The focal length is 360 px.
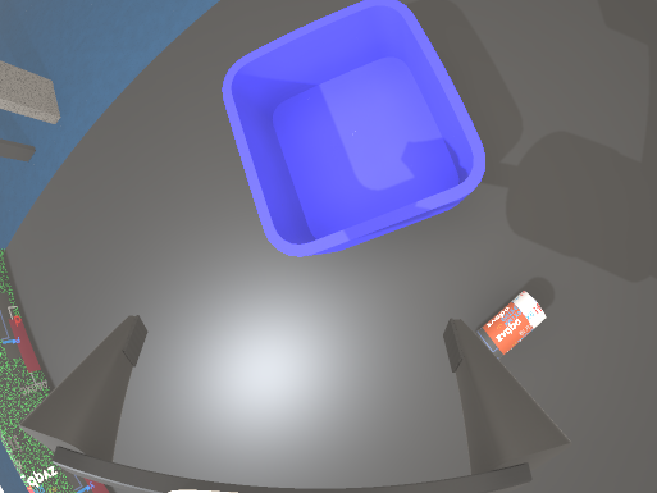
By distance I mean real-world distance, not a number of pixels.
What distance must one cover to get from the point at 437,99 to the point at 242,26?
20.6 centimetres

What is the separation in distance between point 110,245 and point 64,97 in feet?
6.134

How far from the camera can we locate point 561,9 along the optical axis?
0.219 m

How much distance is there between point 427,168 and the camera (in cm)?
25.1

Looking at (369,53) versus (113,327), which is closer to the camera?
(369,53)

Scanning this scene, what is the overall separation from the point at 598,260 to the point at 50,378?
2.052 feet

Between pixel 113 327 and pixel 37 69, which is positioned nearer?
pixel 113 327

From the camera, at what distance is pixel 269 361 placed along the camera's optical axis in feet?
0.940

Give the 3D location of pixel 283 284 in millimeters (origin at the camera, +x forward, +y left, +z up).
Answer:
(282, 35, -30)

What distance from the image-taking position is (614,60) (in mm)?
210

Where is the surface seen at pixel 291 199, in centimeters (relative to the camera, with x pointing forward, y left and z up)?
(25.6, 2.7, 3.4)

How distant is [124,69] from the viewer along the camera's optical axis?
4.496 feet

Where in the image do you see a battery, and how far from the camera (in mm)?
(511,324), 218 mm

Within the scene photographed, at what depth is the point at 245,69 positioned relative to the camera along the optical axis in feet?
0.701

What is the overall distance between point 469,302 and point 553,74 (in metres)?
0.193

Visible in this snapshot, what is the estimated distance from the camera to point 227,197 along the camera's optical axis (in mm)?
294

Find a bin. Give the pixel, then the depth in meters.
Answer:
[350, 129], 0.264 meters

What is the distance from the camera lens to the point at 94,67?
56.39 inches
